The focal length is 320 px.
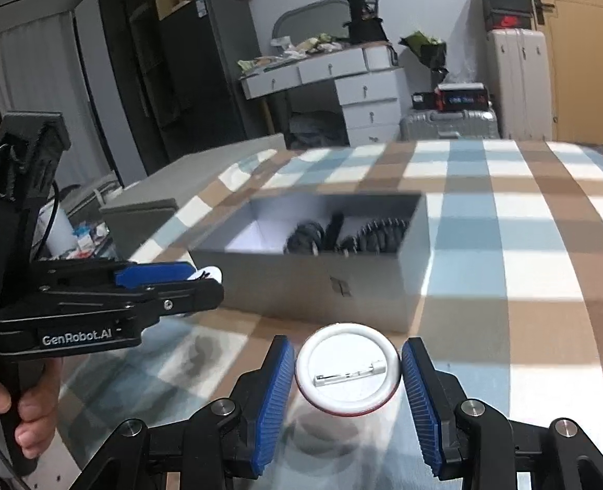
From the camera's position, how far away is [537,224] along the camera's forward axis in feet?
0.85

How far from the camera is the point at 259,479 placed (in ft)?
0.46

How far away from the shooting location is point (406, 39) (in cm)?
153.5

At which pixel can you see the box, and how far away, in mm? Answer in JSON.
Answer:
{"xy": [321, 289], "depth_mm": 214}

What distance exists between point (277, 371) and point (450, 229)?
25.9 cm

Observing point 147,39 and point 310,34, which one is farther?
point 147,39

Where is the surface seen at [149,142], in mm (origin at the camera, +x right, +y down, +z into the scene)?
(-1377, -916, 2553)

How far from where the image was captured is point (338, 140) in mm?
1979

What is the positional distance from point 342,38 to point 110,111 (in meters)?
2.25

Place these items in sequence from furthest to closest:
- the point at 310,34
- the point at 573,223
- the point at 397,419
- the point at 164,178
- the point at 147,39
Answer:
the point at 147,39
the point at 310,34
the point at 164,178
the point at 573,223
the point at 397,419

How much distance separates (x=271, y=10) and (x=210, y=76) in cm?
70.4

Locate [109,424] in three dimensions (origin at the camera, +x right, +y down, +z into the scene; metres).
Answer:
(-0.163, 0.139, 0.197)

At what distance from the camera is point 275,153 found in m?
0.71

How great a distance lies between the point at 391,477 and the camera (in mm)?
124

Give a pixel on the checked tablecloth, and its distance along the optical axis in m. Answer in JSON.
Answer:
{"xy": [575, 317], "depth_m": 0.157}

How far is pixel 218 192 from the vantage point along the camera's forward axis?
585mm

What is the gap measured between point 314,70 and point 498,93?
3.298 ft

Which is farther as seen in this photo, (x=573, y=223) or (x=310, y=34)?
(x=310, y=34)

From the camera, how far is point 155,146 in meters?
2.56
